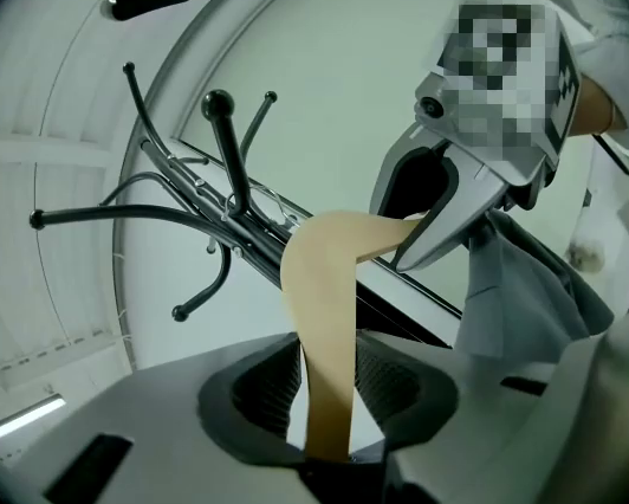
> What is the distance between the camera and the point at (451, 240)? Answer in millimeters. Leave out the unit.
100
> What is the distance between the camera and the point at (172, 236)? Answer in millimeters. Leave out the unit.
715
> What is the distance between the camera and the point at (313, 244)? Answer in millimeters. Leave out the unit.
112
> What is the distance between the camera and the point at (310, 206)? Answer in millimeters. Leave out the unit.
638
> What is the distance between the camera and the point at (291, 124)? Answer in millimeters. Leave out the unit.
621
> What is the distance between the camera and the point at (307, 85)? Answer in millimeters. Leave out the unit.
572
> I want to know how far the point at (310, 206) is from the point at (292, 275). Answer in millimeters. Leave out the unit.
562
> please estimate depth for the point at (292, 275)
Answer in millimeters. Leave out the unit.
106
